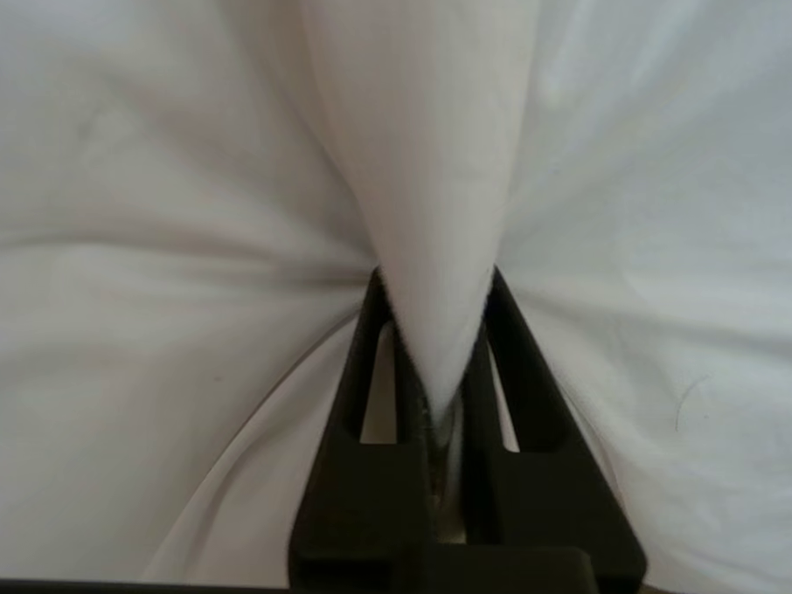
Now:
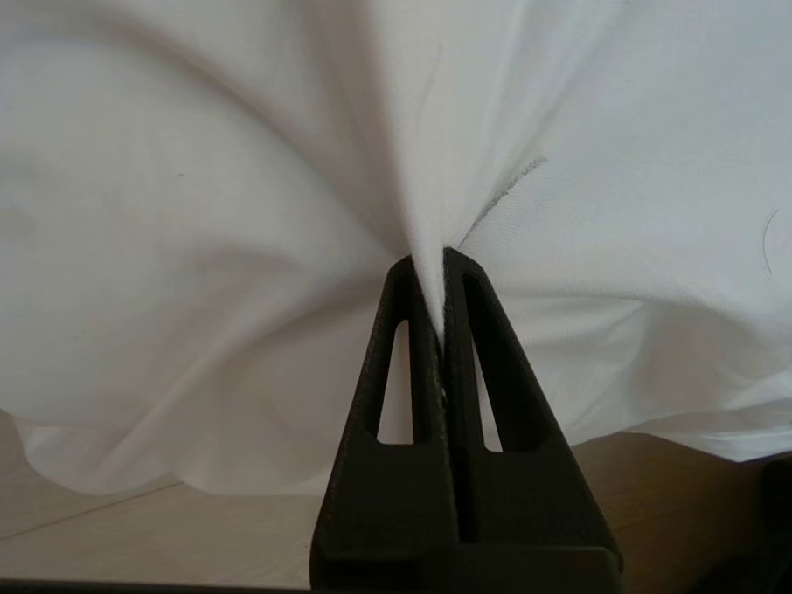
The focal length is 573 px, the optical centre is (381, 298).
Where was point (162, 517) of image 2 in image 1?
out of view
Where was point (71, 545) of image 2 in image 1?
out of view
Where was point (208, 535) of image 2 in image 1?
out of view
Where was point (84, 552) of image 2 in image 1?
out of view
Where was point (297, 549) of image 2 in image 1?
out of view
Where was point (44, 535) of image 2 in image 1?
out of view
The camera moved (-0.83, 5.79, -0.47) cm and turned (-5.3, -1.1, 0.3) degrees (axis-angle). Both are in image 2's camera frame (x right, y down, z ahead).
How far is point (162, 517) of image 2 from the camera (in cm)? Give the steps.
In image 1: out of view, so can't triangulate
Depth ≈ 65.0 cm
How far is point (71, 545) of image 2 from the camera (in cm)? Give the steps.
In image 1: out of view, so can't triangulate
Depth ≈ 65.4 cm
